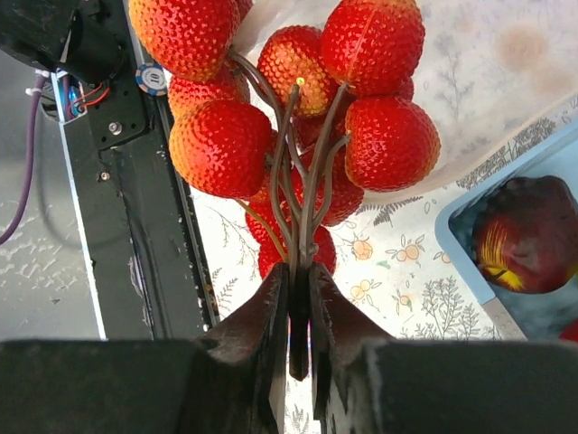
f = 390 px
Compute the depth of the dark red fruit at (528, 244) in camera coordinates.
[a] 0.251 m
[b] 0.546 m
[a] 0.251 m
How far back from the lens is the surface at (566, 313)?
[a] 0.301 m
[b] 0.211 m
[a] 0.301 m
From this vantage point, how far off is the surface at (263, 307)?
[a] 0.096 m
[b] 0.178 m
[c] 0.330 m
[d] 0.051 m
[a] 0.096 m
Is it the case that the surface at (417, 55) lies farther from the camera than the surface at (443, 314)?
[a] Yes
[b] No
[b] No
Measure how far the dark red fruit at (528, 244) and the surface at (16, 266) are from each other.
[a] 0.535 m
[b] 1.158 m
[a] 0.535 m
Depth of the surface at (438, 174) from the viewer?
[a] 3.217 m
[b] 0.721 m
[c] 0.341 m
[d] 1.523 m
[c] 0.341 m
please estimate depth for the surface at (199, 61)
[a] 0.071 m
[b] 0.140 m
[c] 0.275 m
[d] 0.036 m
[b] 0.140 m
distance camera the surface at (16, 266)
[a] 0.473 m
[b] 0.095 m
[c] 0.162 m
[d] 0.277 m
[a] 0.473 m
